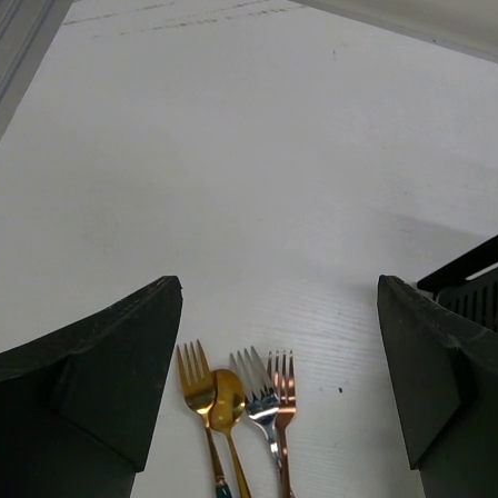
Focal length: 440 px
In order to align with the gold spoon, should the arm translate left or right?
left
Going 30 mm along the direction the fingers point: short of the copper fork at <281, 372> still? (yes/no)
yes
distance left right from fingers to the silver fork at <261, 397>? In mm, please. Just the number. Count right as positive.
-19
Estimate depth: the silver fork at <261, 397>. In mm, please. Just the number.
349
